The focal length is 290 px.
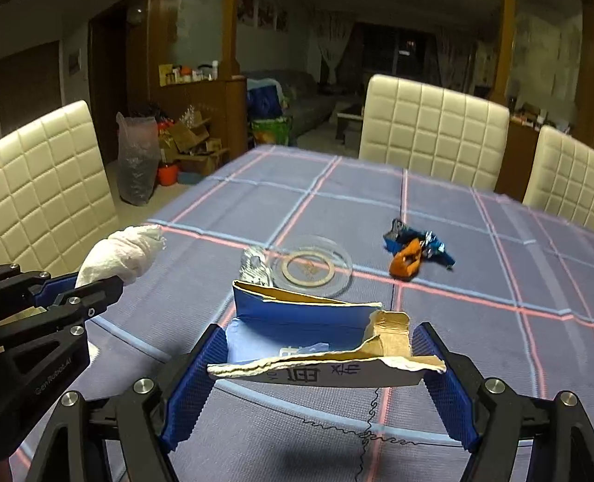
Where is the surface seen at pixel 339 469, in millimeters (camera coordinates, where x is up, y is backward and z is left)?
(-147, -139, -24)

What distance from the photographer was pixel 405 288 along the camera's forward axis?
281 millimetres

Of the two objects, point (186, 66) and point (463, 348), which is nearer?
point (463, 348)

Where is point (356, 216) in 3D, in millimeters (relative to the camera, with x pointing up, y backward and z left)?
(36, -400, -84)

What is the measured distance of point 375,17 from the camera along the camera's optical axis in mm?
4214

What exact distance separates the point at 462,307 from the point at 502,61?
6.614 feet

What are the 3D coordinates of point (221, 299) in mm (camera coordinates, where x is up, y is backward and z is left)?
(-55, -266, 74)

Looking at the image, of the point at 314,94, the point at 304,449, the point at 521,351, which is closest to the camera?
the point at 304,449

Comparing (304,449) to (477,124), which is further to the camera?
(477,124)

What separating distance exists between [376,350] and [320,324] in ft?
0.090

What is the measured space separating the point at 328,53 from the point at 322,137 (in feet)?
9.480

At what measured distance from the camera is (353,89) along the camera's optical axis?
206.33 inches

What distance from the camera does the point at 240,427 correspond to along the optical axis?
0.164 m

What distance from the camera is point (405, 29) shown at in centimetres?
417.6

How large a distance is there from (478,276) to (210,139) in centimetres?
237.4

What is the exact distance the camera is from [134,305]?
0.251 metres

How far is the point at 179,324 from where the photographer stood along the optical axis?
23.7 cm

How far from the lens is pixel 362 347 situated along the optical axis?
112mm

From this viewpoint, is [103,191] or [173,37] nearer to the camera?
[103,191]

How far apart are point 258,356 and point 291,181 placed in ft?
1.347

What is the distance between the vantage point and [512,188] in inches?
59.40

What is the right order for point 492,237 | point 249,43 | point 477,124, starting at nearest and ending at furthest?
point 492,237 → point 477,124 → point 249,43

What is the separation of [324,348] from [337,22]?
6313 millimetres
